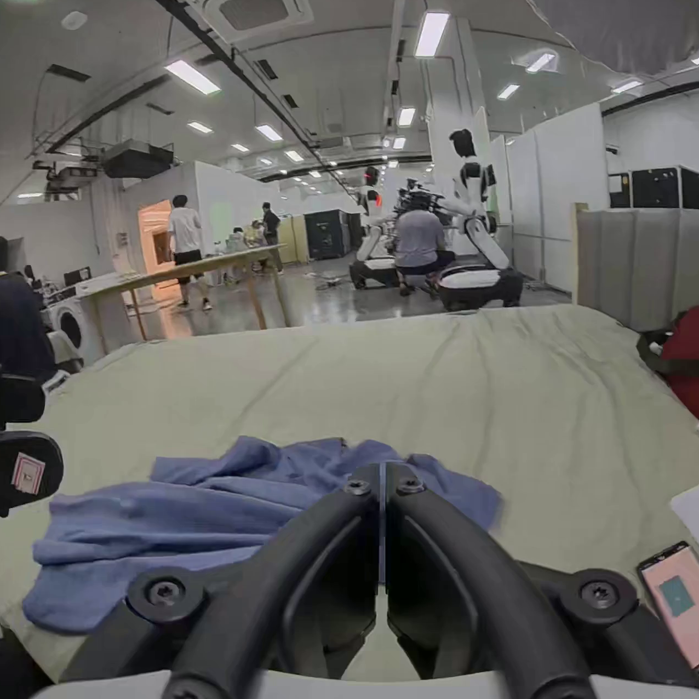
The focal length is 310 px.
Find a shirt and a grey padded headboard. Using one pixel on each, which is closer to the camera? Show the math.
Shirt: at (420, 231), depth ≈ 294.1 cm
Grey padded headboard: at (640, 252), depth ≈ 62.7 cm
Depths: 62.7 < 294.1
Closer to the camera: grey padded headboard
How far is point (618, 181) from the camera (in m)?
3.21
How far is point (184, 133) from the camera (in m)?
6.10
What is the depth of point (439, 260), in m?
3.04
